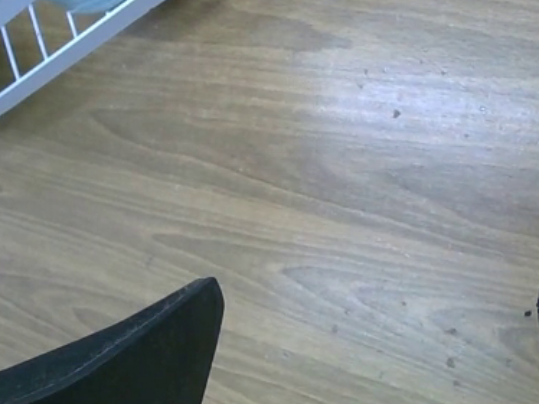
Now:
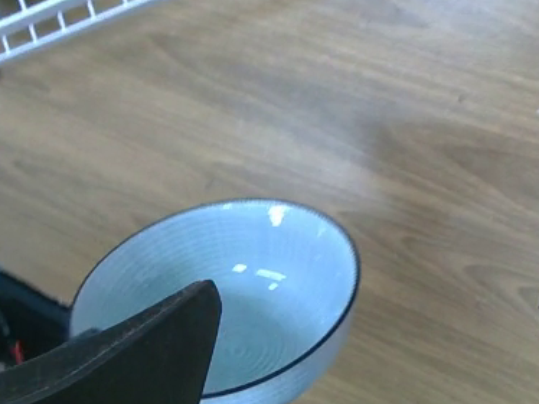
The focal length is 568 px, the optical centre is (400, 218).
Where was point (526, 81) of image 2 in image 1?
[463, 80]
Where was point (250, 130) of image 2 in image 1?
[186, 193]
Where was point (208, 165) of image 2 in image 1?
[147, 239]
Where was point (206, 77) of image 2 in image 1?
[143, 144]
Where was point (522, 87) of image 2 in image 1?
[459, 87]
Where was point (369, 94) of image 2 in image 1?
[301, 129]
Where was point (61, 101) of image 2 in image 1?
[11, 198]
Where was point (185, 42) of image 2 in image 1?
[122, 113]
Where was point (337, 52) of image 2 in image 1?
[266, 92]
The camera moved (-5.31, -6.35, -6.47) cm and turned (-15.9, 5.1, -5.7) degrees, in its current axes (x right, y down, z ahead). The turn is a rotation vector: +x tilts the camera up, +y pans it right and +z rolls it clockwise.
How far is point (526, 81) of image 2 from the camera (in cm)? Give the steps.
Same point in image 1: (463, 80)
Lens distortion: small
Without the rotation = (463, 80) rotated by (15.9, -5.1, 5.7) degrees = (439, -97)
Shift in y = -97 − 81 = -178 px
Pixels from centre = -97 − 218 = -315 px
Depth = (focal length × move down − pixels from centre × move ahead) / shift = (568 × (-6.35) − (-315) × (-6.47)) / (-178) = (-3606.8 − 2038.05) / (-178) = -5644.85 / (-178) = 31.7 cm
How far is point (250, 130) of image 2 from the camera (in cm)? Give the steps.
Same point in image 1: (186, 193)
Lens distortion: small
Without the rotation = (186, 193) rotated by (15.9, -5.1, 5.7) degrees = (123, -2)
Shift in y = -2 − 130 = -132 px
Pixels from centre = -2 − 218 = -220 px
Depth = (focal length × move down − pixels from centre × move ahead) / shift = (568 × (-6.35) − (-220) × (-6.47)) / (-132) = (-3606.8 − 1423.4) / (-132) = -5030.2 / (-132) = 38.1 cm
